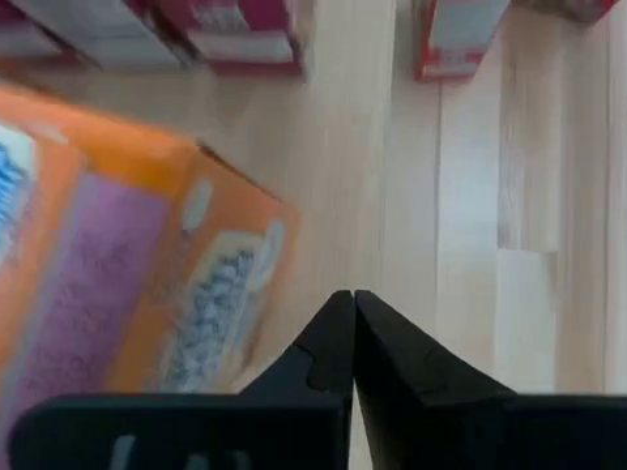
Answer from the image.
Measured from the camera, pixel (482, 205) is 30.7 cm away.
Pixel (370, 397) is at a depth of 8.4 cm.
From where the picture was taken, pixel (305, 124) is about 17.7 cm away.
